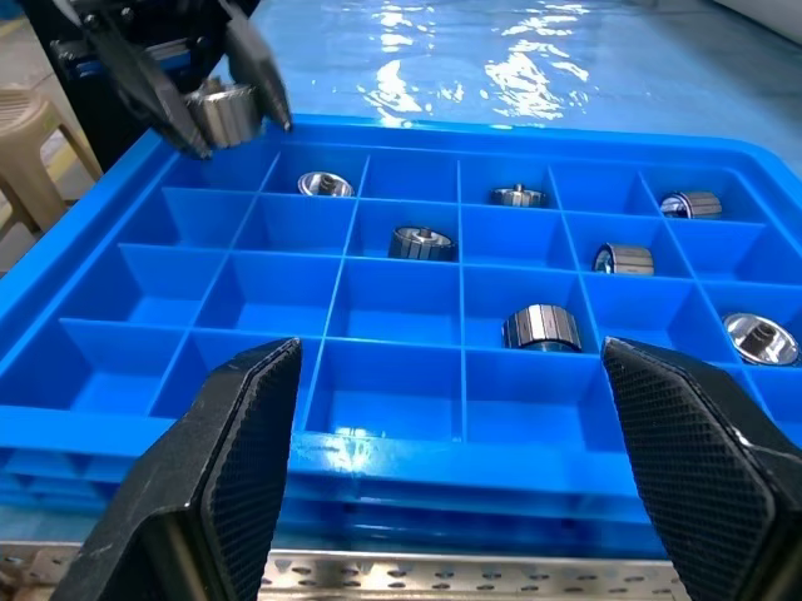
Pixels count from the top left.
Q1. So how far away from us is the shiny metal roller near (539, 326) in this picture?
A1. 20.9 cm from the camera.

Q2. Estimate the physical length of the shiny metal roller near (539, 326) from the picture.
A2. It's 3.1 cm long.

